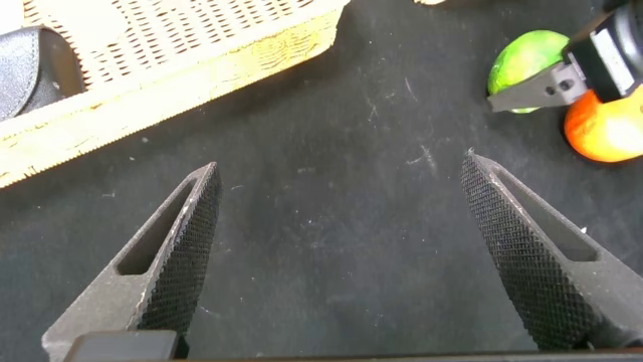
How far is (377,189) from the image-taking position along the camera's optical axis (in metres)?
0.28

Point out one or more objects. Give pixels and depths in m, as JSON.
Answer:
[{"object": "orange", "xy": [608, 127], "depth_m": 0.287}]

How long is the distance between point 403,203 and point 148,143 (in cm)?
21.6

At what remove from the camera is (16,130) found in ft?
0.60

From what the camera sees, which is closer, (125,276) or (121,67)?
(125,276)

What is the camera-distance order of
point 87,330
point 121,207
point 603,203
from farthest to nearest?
point 603,203 > point 121,207 > point 87,330

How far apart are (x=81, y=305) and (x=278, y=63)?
241 millimetres

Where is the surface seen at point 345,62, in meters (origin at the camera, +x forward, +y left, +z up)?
(0.298, -0.028, 0.108)

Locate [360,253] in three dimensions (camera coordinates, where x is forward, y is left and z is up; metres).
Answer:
(0.266, -0.037, -0.060)

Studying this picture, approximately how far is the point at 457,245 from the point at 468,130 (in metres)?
0.11

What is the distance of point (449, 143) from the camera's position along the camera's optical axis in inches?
11.87

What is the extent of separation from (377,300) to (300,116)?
0.17 meters

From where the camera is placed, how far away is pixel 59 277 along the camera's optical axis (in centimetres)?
23.0

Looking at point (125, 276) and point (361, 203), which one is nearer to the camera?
point (125, 276)

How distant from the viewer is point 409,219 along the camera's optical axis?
0.28m

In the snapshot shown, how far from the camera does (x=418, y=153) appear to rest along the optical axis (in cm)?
29.3

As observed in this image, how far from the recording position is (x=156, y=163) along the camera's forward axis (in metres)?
0.26

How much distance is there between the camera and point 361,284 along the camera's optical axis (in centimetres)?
26.2
